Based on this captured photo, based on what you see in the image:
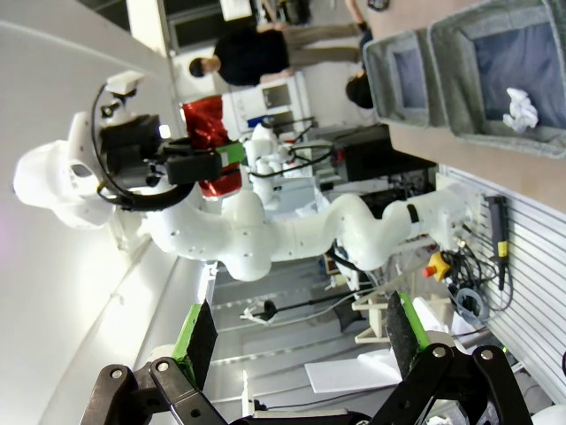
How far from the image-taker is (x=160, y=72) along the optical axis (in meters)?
5.02

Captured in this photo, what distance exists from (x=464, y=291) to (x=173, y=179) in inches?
36.35

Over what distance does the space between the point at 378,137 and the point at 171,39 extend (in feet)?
16.16

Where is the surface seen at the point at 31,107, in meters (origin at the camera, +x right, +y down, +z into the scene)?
(-1.777, -0.803, 1.713)

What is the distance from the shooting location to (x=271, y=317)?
215.3 cm

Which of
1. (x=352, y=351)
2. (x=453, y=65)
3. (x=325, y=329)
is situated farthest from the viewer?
(x=325, y=329)

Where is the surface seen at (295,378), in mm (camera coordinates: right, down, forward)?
(184, 1911, 3605)

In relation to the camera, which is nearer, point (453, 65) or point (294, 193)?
point (453, 65)

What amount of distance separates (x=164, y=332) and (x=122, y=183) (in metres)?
3.24

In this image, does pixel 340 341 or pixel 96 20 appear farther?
pixel 340 341

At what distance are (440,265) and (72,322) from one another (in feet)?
7.02

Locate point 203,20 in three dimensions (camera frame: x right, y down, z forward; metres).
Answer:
(-1.402, -3.641, 5.032)

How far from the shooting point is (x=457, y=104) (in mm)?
511

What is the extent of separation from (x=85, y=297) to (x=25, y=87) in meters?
1.60

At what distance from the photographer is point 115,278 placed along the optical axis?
2.51 meters

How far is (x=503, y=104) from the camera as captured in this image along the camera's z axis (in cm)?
44.0

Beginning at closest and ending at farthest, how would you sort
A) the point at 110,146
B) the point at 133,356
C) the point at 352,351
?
the point at 110,146 → the point at 133,356 → the point at 352,351

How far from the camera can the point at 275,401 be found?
3.35 m

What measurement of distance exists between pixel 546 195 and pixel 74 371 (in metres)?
2.35

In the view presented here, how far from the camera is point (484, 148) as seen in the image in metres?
0.54

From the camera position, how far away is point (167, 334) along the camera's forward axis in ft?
10.63

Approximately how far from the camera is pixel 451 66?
0.50 m
